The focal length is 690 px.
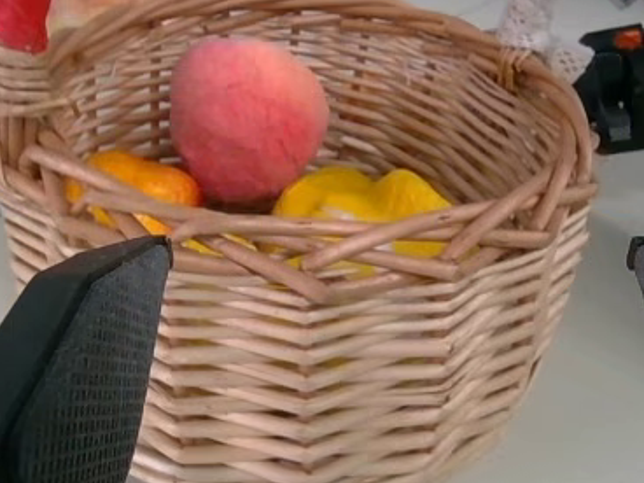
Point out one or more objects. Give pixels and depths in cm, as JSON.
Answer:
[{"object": "peach", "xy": [247, 116], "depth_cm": 26.8}]

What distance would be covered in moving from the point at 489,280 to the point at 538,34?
12.6cm

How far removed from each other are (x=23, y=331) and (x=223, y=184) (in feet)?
0.703

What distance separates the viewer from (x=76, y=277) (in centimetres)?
7.9

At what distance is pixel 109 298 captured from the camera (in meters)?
0.081

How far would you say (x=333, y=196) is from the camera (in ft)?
0.873

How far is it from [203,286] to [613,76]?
21.1 centimetres

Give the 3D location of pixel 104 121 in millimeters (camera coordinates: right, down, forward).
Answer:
(-88, -49, 279)

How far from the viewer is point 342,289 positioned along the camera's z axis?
0.538ft

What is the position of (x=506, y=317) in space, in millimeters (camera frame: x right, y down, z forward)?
(52, 22, 195)

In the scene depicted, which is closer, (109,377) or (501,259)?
(109,377)

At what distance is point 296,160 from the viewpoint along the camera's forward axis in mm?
283

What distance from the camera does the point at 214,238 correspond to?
16.4 cm

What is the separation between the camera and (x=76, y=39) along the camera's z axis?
0.257 metres

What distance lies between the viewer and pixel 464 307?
0.599ft

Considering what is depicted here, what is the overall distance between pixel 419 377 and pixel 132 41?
0.610 feet

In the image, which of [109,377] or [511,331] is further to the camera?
[511,331]

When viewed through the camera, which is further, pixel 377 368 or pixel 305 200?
pixel 305 200
